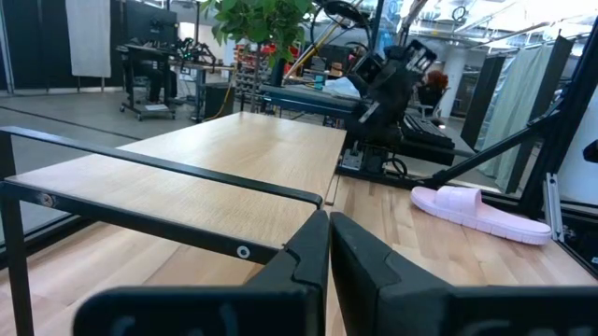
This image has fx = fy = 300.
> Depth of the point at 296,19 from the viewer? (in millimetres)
601 mm
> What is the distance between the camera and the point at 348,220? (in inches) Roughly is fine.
4 in
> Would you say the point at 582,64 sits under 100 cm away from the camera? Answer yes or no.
yes
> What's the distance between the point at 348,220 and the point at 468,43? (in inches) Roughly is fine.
164 in
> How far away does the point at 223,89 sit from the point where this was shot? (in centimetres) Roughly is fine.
386 cm
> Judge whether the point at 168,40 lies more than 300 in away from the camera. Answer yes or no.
no
